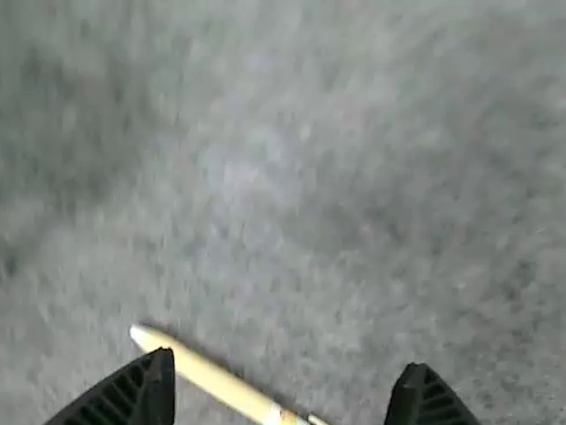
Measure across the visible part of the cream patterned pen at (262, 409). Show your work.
Actual size ≈ 1.3 cm
Edges: (255, 422), (270, 397)
Size in the image = sqrt((270 - 255)^2 + (422 - 397)^2) = 29 px
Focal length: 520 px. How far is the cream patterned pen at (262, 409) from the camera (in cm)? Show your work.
Depth = focal length * actual size / size in the image = 520 * 1.3 / 29 = 23.3 cm
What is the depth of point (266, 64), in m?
0.228
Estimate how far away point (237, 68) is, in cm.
22.8
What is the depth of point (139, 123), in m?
0.228
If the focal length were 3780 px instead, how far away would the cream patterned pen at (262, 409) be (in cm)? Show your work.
Depth = focal length * actual size / size in the image = 3780 * 1.3 / 29 = 169.4 cm
